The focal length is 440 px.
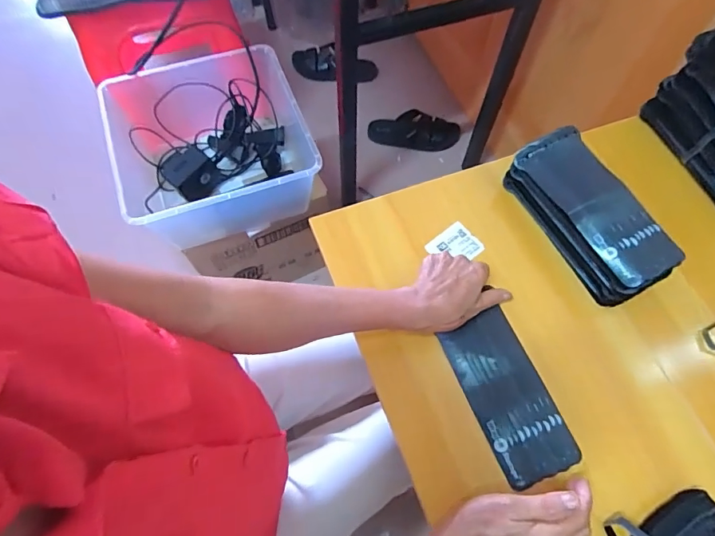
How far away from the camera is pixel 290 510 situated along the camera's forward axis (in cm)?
47.6

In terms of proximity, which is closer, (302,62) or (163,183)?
(163,183)

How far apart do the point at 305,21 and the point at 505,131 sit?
0.792 meters

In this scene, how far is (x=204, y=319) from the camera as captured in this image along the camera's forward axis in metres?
0.344

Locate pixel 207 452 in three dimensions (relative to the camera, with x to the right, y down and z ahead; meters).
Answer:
(-0.107, 0.132, 0.318)

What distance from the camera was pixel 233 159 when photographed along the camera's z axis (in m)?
0.842

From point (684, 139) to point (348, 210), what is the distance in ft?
1.499

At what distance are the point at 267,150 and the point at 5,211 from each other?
0.649 m

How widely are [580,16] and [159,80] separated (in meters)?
0.767

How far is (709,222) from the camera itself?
556 millimetres

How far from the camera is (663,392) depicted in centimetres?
47.0

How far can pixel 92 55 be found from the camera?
88.1cm

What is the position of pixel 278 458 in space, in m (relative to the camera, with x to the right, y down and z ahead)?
(-0.080, 0.193, 0.452)

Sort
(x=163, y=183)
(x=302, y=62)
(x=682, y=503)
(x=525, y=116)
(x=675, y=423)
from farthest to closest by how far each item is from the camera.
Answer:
(x=302, y=62) > (x=525, y=116) > (x=163, y=183) > (x=675, y=423) > (x=682, y=503)

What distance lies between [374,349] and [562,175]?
30.3 centimetres

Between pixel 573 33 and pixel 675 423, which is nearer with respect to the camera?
pixel 675 423

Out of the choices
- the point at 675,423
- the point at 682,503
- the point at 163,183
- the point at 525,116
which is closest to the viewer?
the point at 682,503

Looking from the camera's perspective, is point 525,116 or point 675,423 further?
point 525,116

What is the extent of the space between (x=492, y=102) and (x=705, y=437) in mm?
801

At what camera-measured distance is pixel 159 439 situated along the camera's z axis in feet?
0.878

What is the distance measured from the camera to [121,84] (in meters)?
0.790

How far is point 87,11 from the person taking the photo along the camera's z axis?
82.0 centimetres

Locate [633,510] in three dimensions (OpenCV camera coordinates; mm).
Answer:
(265, 234, 418)
